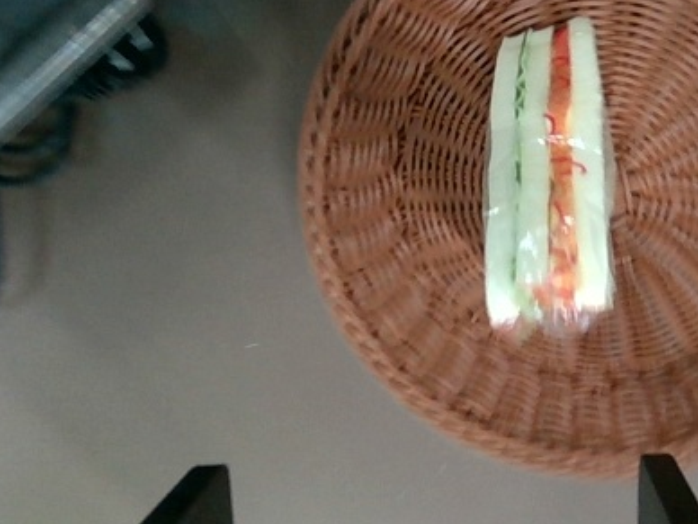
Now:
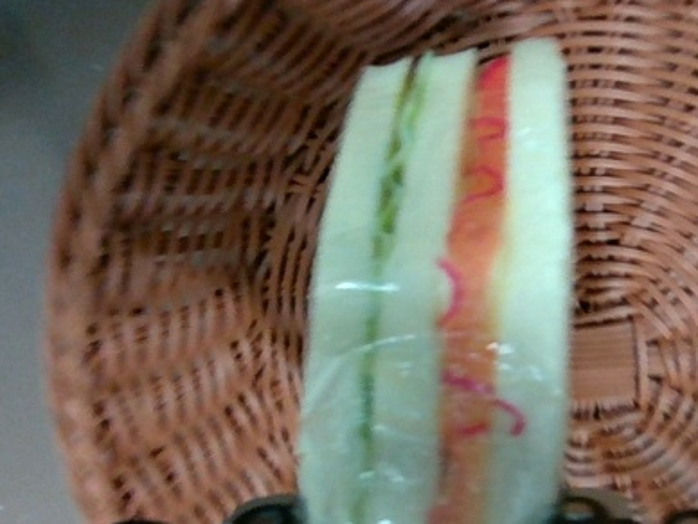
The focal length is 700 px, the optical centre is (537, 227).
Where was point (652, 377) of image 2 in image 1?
[633, 193]
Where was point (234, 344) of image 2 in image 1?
[391, 211]
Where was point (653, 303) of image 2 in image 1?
[628, 148]
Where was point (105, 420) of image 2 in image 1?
[335, 249]
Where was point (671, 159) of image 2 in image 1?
[626, 64]
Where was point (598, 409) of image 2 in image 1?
hidden
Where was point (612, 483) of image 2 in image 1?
[620, 263]
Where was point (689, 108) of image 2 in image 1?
[632, 34]
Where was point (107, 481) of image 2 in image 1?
[340, 283]
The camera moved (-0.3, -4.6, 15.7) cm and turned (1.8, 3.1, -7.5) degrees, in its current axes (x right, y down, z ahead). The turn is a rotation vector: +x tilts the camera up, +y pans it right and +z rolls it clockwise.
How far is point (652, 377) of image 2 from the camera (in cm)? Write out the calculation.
Same point in image 1: (633, 193)
Lens distortion: small
Without the rotation = (633, 193) rotated by (-1.8, -3.1, 7.5) degrees = (597, 225)
Shift in y = 225 - 377 = -152 px
Pixels from centre = 225 - 227 = -2 px
Depth = (focal length · move down - pixels from centre · move ahead) / shift = (700 · (-4.6) - (-2) · 15.7) / (-152) = (-3220 - (-31.4)) / (-152) = -3188.6 / (-152) = 21.0 cm
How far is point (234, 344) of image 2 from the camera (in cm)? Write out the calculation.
Same point in image 1: (391, 211)
Lens distortion: small
Without the rotation = (391, 211) rotated by (-1.8, -3.1, 7.5) degrees = (353, 211)
Shift in y = 211 - 344 = -133 px
Pixels from centre = 211 - 227 = -16 px
Depth = (focal length · move down - pixels from centre · move ahead) / shift = (700 · (-4.6) - (-16) · 15.7) / (-133) = (-3220 - (-251.2)) / (-133) = -2968.8 / (-133) = 22.3 cm
